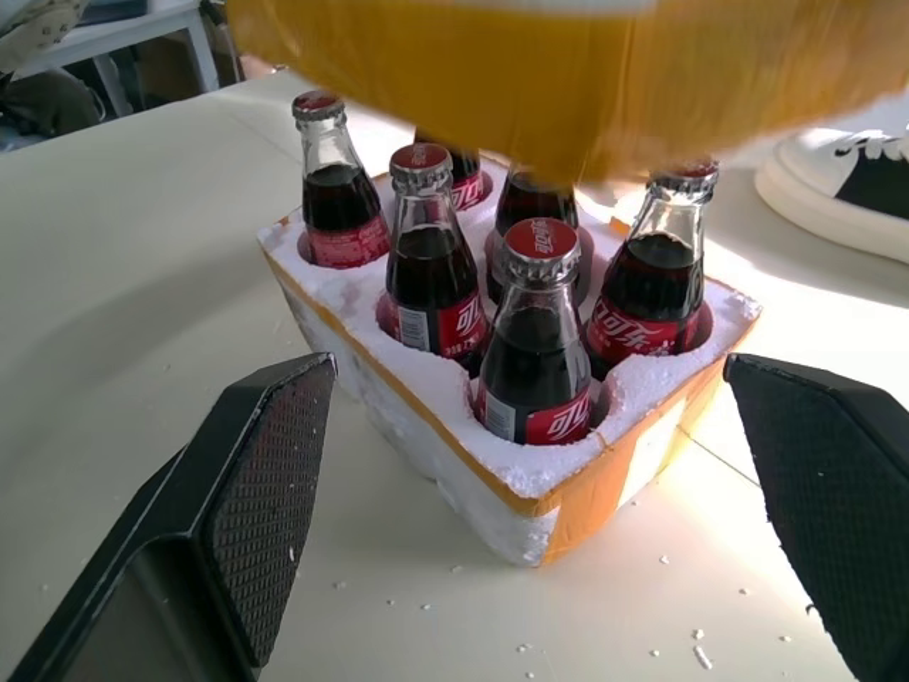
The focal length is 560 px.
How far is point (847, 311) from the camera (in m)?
0.385
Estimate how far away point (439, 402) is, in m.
0.242
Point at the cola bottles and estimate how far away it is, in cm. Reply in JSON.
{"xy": [539, 334], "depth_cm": 20.0}
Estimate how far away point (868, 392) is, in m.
0.074
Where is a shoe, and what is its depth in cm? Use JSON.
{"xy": [838, 176], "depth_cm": 41.7}
